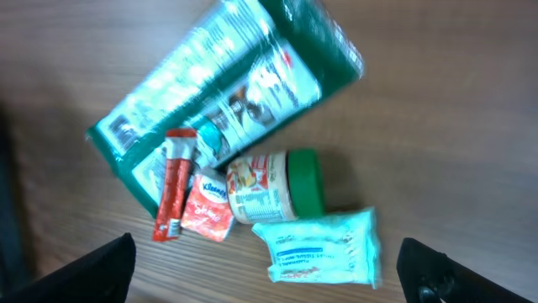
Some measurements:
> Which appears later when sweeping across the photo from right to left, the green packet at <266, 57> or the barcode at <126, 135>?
The barcode
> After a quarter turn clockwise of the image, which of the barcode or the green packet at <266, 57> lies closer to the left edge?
The barcode
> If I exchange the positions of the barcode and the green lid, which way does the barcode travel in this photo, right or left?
Right
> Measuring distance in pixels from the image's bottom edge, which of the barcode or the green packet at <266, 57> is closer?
The barcode
